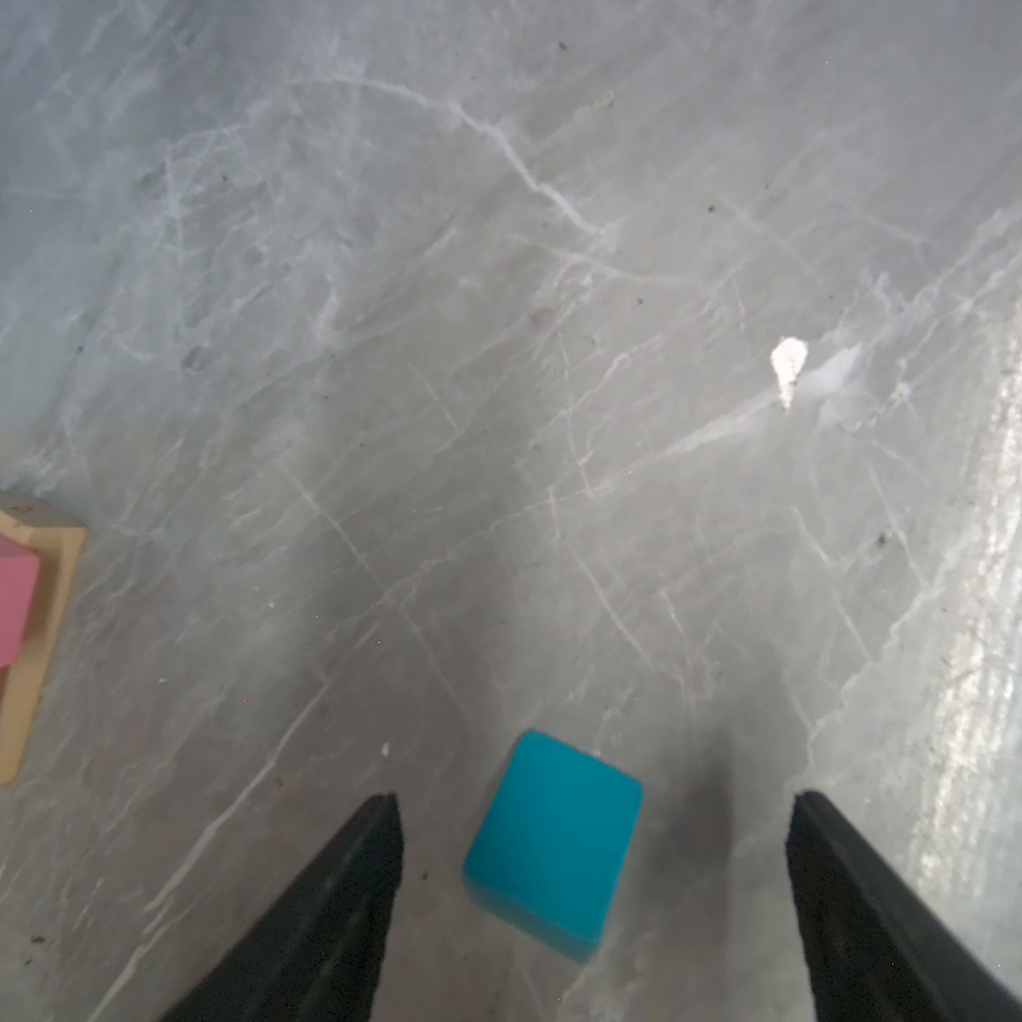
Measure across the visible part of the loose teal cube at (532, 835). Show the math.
Actual span ≈ 3.0 cm
Opposite edges: (484, 815), (620, 874)
Span in pixels = sqrt((620 - 484)^2 + (874 - 815)^2) = 148 px
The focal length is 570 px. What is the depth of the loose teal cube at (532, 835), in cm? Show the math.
Depth = focal length * actual span / span in pixels = 570 * 3.0 / 148 = 11.6 cm
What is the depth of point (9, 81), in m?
0.18
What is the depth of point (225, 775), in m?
0.15
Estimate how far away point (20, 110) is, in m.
0.17
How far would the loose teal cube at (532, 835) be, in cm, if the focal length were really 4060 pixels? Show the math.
Depth = focal length * actual span / span in pixels = 4060 * 3.0 / 148 = 82.3 cm
